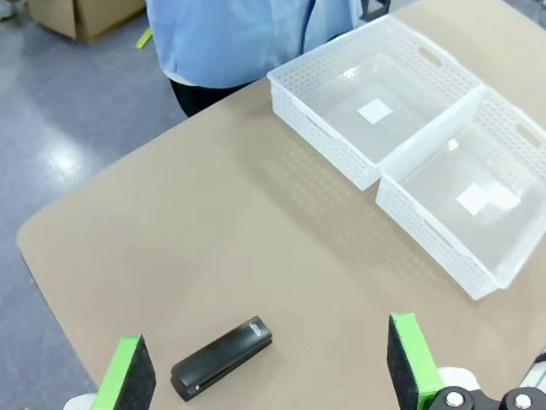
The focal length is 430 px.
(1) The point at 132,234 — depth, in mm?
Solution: It's roughly 542 millimetres from the lens.
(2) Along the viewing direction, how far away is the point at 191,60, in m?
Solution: Close to 0.692 metres.
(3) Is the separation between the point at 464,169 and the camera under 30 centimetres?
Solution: no
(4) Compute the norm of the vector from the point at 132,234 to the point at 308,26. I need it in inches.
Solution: My estimate is 18.6 inches.
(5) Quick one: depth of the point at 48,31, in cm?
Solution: About 221.2 centimetres from the camera.
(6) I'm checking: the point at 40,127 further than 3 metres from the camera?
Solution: no
